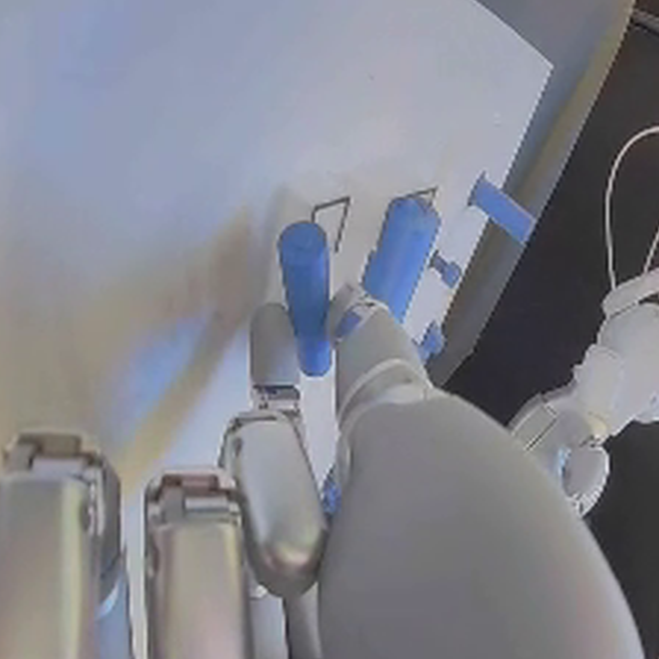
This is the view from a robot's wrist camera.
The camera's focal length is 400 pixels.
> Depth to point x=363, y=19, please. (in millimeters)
Roughly 113 millimeters.
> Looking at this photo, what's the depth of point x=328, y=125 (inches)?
Roughly 5.0 inches.
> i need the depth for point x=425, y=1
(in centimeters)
Roughly 13.0 centimeters.
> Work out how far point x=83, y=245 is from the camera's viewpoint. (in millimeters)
Roughly 80 millimeters.
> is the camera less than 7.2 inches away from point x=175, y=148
Yes.
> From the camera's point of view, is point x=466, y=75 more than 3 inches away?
Yes.
